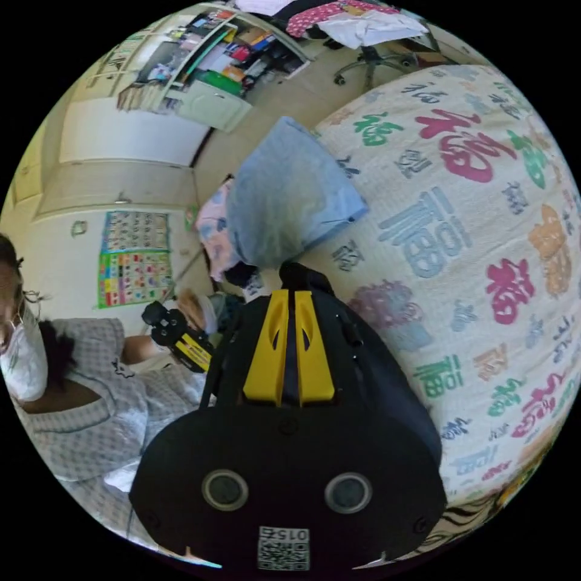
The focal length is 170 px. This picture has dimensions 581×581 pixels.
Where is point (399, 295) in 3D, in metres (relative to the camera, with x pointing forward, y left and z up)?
(0.295, -0.211, 0.003)

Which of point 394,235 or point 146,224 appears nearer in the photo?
point 394,235

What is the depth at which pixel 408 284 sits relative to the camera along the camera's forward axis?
28.1 centimetres

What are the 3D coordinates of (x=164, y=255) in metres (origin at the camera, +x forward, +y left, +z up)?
(1.281, 1.131, 0.374)

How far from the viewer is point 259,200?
33.9 cm

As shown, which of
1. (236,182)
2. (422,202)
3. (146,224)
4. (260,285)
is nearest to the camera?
(422,202)

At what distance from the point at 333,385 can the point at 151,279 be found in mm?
1601

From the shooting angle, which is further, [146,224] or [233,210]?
[146,224]

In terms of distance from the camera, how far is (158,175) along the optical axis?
54.73 inches

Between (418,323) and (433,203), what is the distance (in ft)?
0.754

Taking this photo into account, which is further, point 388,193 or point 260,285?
point 260,285

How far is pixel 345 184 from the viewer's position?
9.95 inches

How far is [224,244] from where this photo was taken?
0.476 metres

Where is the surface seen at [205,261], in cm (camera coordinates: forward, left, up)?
(156.2, 84.2, 35.2)

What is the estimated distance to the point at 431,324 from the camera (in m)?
0.259

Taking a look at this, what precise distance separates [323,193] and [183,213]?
188.3 cm

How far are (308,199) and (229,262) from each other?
295 mm

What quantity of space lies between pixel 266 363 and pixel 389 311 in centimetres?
31.8

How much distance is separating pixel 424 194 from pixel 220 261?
0.537 meters

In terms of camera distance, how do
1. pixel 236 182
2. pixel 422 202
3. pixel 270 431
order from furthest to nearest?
pixel 236 182 → pixel 422 202 → pixel 270 431

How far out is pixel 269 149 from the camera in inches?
11.38

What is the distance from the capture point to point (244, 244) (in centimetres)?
37.4

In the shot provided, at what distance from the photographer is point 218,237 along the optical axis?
19.08 inches
